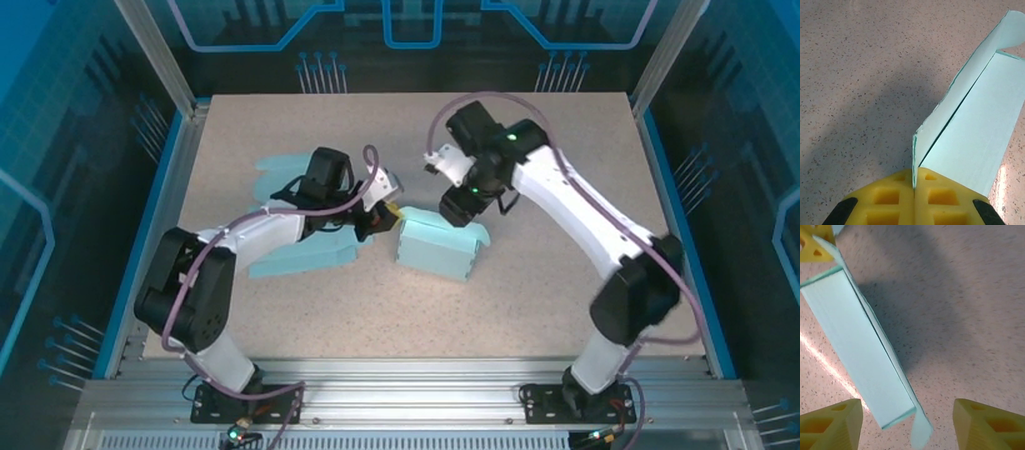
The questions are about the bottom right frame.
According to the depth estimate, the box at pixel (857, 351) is 16.4 cm from the camera.
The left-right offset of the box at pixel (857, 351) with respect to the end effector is 4.4 cm to the left.
